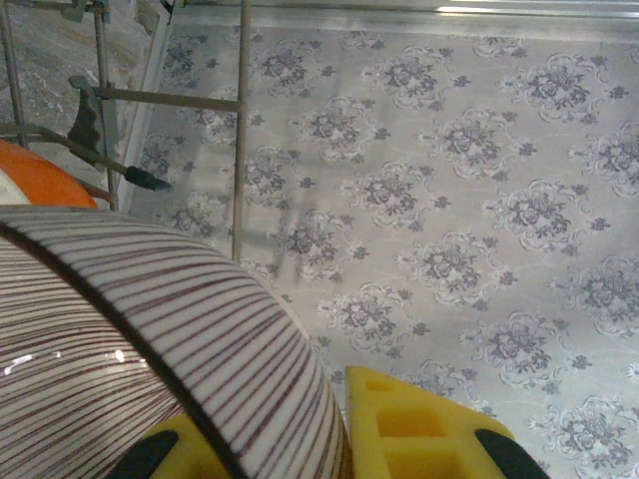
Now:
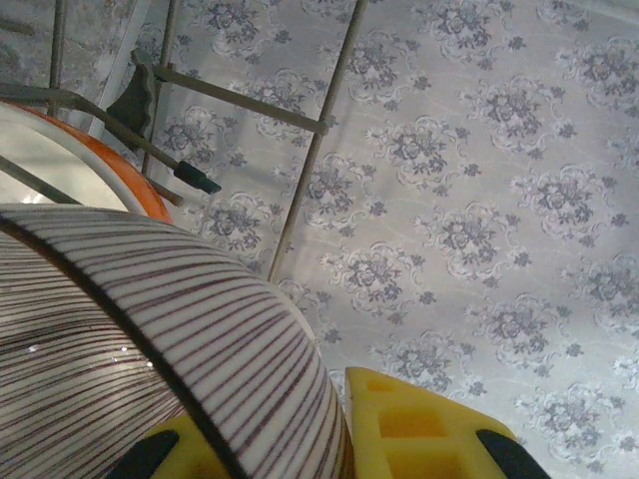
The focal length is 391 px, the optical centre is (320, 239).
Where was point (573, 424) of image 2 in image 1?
[597, 442]
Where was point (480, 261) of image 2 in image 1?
[466, 287]
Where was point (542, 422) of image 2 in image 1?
[562, 442]
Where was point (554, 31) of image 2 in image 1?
[495, 63]
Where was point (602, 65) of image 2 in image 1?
[547, 83]
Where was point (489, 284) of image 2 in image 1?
[479, 308]
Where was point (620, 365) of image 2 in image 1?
[635, 373]
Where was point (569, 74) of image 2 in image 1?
[517, 98]
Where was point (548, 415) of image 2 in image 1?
[567, 434]
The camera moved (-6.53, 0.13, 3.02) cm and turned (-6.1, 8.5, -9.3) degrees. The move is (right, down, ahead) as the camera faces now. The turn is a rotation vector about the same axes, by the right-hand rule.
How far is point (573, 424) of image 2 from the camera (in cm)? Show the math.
Same point in image 1: (597, 442)
Lens distortion: small
Corrected for the turn = (597, 442) rotated by (6.1, -8.5, 9.3) degrees = (479, 410)
Parallax in x = 479 − 573 = -94 px
Pixels from centre = 479 − 320 = 159 px
Depth = (focal length × move right − pixels from centre × move ahead) ÷ parallax = (391 × (-6.53) − 159 × 3.02) ÷ (-94) = (-2553.23 − 480.18) ÷ (-94) = -3033.41 ÷ (-94) = 32.3 cm
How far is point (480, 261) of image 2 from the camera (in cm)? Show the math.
Same point in image 1: (466, 287)
Lens distortion: small
Corrected for the turn = (466, 287) rotated by (6.1, -8.5, 9.3) degrees = (396, 261)
Parallax in x = 396 − 480 = -84 px
Pixels from centre = 396 − 320 = 76 px
Depth = (focal length × move right − pixels from centre × move ahead) ÷ parallax = (391 × (-6.53) − 76 × 3.02) ÷ (-84) = (-2553.23 − 229.52) ÷ (-84) = -2782.75 ÷ (-84) = 33.1 cm
